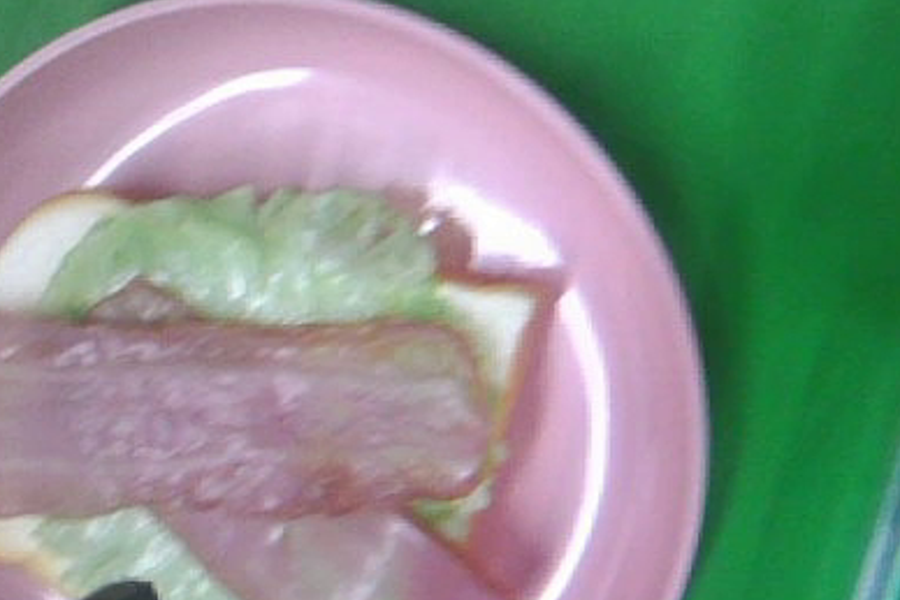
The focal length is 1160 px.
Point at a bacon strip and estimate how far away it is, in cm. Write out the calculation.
Pixel: (184, 413)
Edges: (214, 323), (214, 506)
Apparent size = 506 - 323 = 183 px
True size ≈ 4.3 cm
Distance from the camera = focal length · true size / apparent size = 1160 · 4.3 / 183 = 27.3 cm
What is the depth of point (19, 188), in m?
0.287
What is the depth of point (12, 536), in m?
0.282
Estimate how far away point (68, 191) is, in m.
0.291
